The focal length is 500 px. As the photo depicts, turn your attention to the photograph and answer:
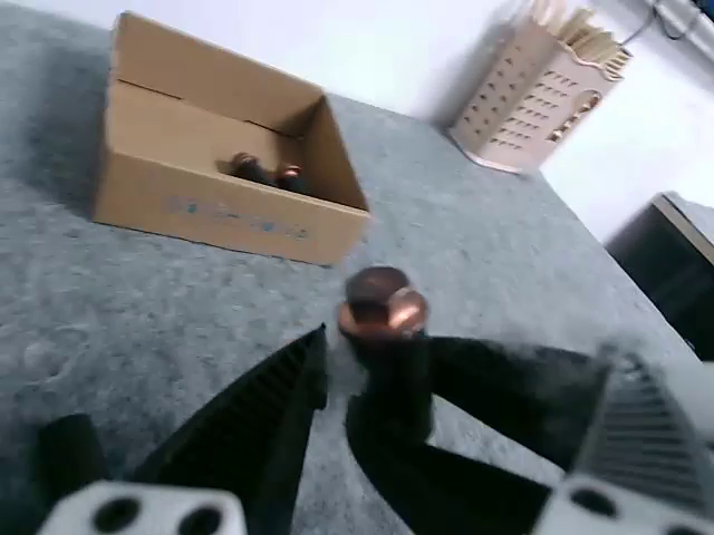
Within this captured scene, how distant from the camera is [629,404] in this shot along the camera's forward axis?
0.09 metres

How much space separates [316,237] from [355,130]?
23.4 cm

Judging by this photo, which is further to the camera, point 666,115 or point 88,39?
point 666,115

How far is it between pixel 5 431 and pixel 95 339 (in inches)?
1.99

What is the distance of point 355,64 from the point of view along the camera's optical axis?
540mm

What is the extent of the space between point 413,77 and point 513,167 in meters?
0.20

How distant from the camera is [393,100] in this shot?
60.4 centimetres

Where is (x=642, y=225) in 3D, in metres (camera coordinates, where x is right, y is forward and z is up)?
(0.727, 1.284, 0.107)

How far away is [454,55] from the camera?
594 mm

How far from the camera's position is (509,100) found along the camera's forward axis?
60.5cm

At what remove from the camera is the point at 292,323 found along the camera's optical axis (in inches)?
11.24

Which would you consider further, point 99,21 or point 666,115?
point 666,115

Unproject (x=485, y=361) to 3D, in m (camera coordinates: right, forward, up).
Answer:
(0.031, 0.119, -0.022)

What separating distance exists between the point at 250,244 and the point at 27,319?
123 millimetres

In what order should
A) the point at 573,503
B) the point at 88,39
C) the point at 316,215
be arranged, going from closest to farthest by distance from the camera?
the point at 573,503, the point at 316,215, the point at 88,39

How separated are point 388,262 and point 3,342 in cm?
24.3

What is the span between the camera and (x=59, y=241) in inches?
9.71

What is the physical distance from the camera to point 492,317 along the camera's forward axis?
398mm

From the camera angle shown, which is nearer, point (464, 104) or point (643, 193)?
point (464, 104)

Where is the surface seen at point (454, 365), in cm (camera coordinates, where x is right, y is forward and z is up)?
(2.4, 12.1, -2.4)

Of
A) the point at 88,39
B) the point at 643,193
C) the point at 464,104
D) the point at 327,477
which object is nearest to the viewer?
the point at 327,477

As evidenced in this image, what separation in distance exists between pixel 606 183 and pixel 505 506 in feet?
3.59

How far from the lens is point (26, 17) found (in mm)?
360
